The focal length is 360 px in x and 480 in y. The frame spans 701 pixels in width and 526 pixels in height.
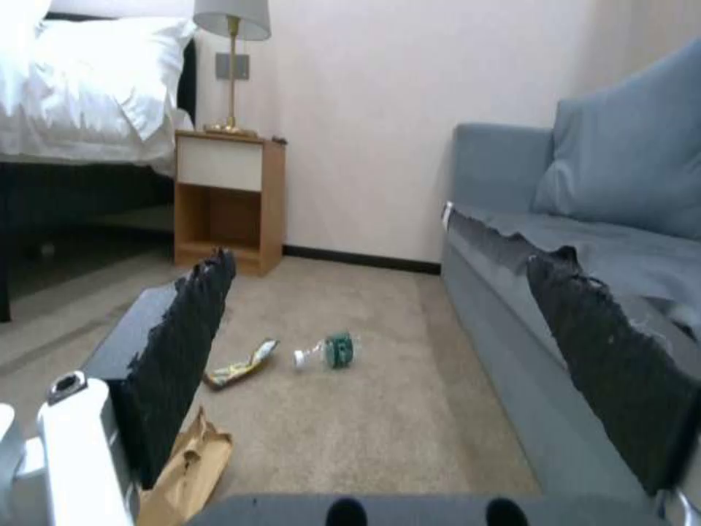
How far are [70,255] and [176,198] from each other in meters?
0.522

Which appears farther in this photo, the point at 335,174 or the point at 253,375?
the point at 335,174

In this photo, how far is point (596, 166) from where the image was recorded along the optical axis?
1.271 m

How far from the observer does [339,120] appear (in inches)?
71.59

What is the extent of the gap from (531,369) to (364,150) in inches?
52.87

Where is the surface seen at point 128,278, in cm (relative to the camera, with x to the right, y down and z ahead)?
(-85.1, 4.0, 135.4)

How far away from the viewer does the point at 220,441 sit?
22.46 inches

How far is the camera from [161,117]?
4.316ft

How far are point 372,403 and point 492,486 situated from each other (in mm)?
276

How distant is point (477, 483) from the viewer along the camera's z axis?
62.5cm

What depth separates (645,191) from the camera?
110.4cm

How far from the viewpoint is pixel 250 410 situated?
73.5 centimetres

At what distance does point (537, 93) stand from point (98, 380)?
2.004 meters

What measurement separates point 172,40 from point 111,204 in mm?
780

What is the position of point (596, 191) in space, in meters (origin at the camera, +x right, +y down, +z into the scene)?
(0.875, -0.196, 1.252)

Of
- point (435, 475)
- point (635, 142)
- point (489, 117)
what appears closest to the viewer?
point (435, 475)

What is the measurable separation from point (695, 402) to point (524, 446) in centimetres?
69.6

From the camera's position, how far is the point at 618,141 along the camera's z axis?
1212 mm

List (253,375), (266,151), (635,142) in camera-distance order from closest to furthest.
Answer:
(253,375) → (635,142) → (266,151)

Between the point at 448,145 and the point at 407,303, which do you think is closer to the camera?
the point at 407,303

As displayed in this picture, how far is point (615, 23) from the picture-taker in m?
1.631

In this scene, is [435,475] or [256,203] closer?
[435,475]

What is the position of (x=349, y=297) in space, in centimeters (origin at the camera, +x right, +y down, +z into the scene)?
(-0.4, 9.9, 142.4)
